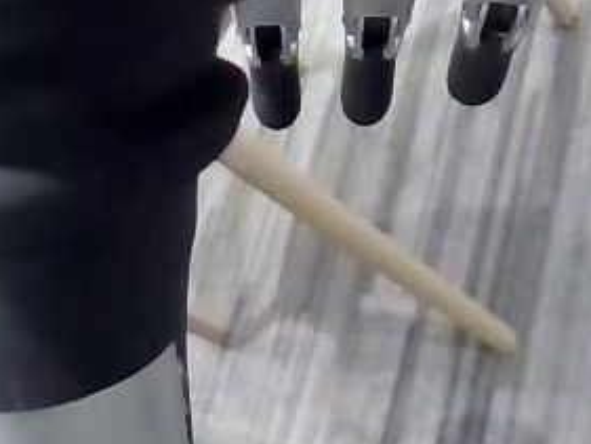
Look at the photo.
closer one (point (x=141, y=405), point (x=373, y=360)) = point (x=141, y=405)
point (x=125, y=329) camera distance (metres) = 0.062
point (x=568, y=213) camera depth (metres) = 0.596
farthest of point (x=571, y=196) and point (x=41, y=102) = point (x=571, y=196)
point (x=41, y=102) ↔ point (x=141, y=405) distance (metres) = 0.034
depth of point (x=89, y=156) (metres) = 0.053
